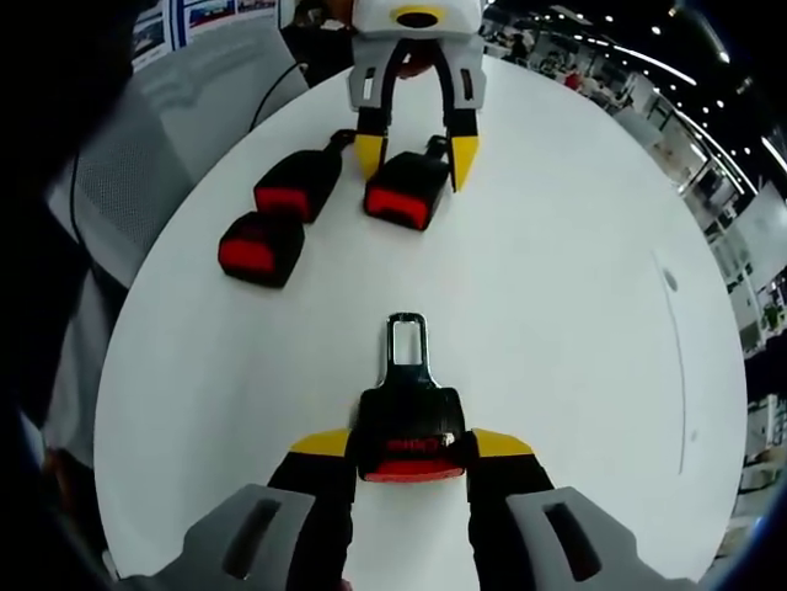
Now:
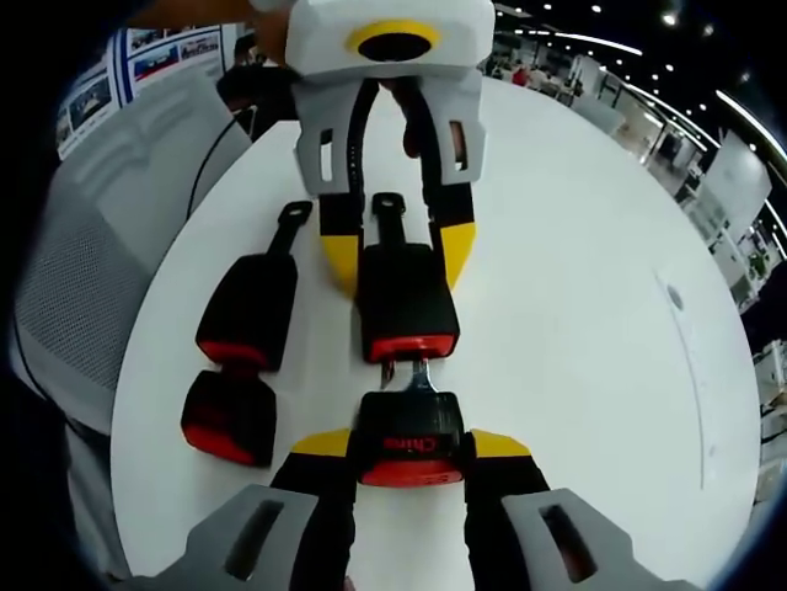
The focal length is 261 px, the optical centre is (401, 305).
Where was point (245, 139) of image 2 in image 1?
[303, 83]
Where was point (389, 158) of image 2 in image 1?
[429, 113]
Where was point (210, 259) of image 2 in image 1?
[268, 157]
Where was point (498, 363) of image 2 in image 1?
[488, 255]
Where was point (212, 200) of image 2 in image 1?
[272, 121]
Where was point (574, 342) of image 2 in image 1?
[559, 266]
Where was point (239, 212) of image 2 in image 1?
[297, 130]
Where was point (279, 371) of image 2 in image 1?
[312, 226]
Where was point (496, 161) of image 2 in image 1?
[521, 134]
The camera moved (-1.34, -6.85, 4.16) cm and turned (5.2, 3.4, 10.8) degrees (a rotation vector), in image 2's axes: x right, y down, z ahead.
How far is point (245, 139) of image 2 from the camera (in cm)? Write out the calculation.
Match in image 1: (303, 83)
Lens distortion: too large to triangulate
Estimated depth ~ 30.9 cm
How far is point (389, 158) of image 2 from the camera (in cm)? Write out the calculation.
Match in image 1: (429, 113)
Lens distortion: too large to triangulate
Estimated depth ~ 28.2 cm
